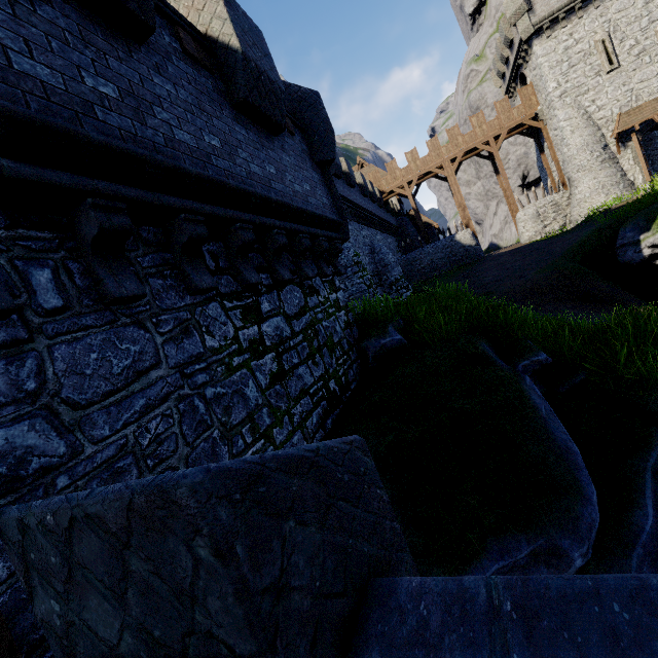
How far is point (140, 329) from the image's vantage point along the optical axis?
10.3ft

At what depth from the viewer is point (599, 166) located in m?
24.0

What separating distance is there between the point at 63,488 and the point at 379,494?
7.00 ft

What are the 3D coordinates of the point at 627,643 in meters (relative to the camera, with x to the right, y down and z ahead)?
(0.92, 0.97, 1.02)

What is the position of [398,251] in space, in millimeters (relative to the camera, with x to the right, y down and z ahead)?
(7989, -8936, 37875)

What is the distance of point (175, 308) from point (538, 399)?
5.27 m

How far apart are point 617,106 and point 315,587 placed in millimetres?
34639

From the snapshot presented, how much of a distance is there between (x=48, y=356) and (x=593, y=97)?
3457 cm

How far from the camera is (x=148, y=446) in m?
2.84

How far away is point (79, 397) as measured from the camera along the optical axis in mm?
2500

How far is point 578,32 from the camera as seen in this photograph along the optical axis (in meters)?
23.5

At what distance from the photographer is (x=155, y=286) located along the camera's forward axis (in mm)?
3439

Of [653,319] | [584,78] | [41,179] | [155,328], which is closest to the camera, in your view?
[41,179]

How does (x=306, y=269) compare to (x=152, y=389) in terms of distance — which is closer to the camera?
(x=152, y=389)

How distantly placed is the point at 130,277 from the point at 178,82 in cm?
284

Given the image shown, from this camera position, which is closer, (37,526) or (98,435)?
(37,526)

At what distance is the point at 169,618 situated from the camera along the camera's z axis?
1.14 metres

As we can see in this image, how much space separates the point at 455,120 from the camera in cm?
6353

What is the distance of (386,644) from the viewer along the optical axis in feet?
4.21

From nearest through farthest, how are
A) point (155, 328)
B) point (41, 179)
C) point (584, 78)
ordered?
point (41, 179) < point (155, 328) < point (584, 78)

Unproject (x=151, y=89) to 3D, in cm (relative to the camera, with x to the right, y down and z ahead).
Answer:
(-197, -265, 365)

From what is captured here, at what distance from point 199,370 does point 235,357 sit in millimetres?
623
